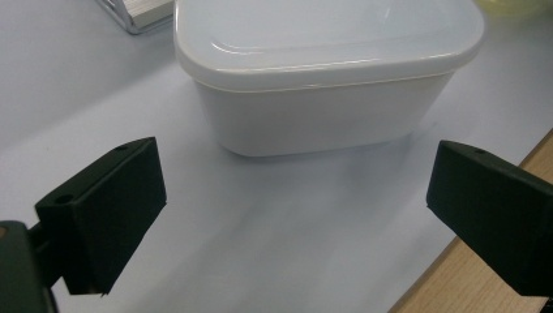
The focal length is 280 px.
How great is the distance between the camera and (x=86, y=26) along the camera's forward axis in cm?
21.7

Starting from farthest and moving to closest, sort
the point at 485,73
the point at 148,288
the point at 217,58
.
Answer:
1. the point at 485,73
2. the point at 148,288
3. the point at 217,58

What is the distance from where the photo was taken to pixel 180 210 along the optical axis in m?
0.137

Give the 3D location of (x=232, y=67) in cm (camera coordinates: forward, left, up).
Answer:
(9.6, 1.5, 3.0)

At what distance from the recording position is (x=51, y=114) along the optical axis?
0.564ft

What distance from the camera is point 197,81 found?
101 millimetres

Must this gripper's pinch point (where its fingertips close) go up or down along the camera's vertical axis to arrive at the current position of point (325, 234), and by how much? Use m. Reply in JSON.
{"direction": "down", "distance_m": 0.034}

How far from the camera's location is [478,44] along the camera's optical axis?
0.342ft

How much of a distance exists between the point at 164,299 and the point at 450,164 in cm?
11.7

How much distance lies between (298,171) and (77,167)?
11.8cm

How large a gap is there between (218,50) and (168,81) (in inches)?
3.91

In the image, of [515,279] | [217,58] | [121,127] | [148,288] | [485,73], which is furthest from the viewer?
[485,73]

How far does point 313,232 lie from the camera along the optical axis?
130mm

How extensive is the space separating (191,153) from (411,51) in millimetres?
115

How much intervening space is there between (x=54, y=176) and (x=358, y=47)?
16.2cm

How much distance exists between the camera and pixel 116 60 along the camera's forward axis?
0.645 feet

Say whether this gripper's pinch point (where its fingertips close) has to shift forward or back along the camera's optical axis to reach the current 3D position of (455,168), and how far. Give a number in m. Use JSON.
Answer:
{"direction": "back", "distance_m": 0.033}

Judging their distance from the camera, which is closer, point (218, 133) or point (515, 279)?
point (515, 279)

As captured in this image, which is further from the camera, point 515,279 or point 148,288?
point 148,288

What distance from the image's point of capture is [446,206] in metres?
0.083

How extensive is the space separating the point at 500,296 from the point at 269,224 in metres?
0.106

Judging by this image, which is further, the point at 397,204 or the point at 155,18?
the point at 155,18

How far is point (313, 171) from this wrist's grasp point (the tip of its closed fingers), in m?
0.038

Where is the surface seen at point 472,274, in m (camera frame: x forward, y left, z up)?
(0.126, -0.088, -0.053)

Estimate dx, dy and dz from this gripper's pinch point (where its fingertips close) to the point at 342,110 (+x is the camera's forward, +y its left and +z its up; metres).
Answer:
(0.012, -0.019, 0.022)

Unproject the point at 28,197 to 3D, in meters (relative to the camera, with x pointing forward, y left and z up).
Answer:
(0.142, 0.126, -0.021)

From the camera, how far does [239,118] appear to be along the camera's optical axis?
12.1cm
